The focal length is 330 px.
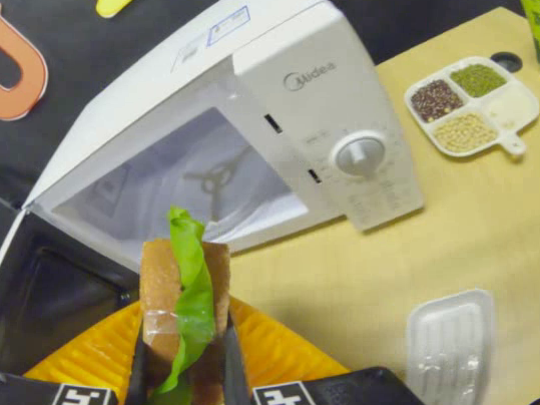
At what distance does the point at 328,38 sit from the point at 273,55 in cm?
4.0

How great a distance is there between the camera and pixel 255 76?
199 millimetres

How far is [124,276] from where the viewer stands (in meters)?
0.40

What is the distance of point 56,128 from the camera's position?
2.205 feet

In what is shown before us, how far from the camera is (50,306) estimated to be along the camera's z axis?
0.967 feet

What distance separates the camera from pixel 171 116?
0.24 m

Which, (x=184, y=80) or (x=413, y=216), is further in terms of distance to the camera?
(x=413, y=216)

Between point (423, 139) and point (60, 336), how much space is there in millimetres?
534

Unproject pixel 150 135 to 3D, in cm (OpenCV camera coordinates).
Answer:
(-10.1, -6.5, 25.6)

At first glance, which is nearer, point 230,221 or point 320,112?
point 320,112

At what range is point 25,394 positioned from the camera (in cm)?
5.0

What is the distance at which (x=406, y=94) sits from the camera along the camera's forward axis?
43.5 centimetres

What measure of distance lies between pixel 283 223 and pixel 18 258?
1.041 feet

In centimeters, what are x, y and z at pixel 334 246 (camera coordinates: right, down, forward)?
(7.9, 5.9, 37.6)

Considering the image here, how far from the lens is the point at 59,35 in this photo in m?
0.49

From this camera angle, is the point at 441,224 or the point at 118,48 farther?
the point at 118,48

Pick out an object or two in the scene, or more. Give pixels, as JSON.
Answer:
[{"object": "empty white tray", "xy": [447, 356]}]

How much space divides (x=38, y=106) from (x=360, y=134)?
773 millimetres
